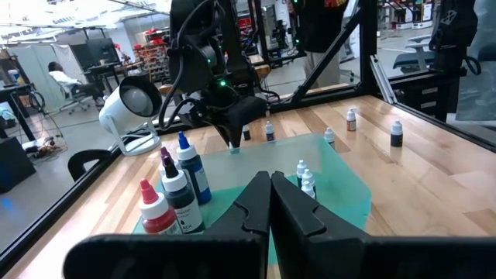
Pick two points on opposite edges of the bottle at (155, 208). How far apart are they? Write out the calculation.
Real span ~ 2.6 cm
Edges: (142, 213), (168, 204)
Span in pixels = sqrt((168 - 142)**2 + (213 - 204)**2) = 28 px
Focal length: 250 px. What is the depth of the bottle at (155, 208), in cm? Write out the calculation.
Distance from the camera = focal length * real span / span in pixels = 250 * 2.6 / 28 = 23.2 cm
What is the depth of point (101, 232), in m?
0.40
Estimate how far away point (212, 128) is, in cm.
77.7
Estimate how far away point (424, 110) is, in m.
0.81
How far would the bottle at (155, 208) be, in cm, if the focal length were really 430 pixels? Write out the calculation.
Distance from the camera = focal length * real span / span in pixels = 430 * 2.6 / 28 = 39.9 cm
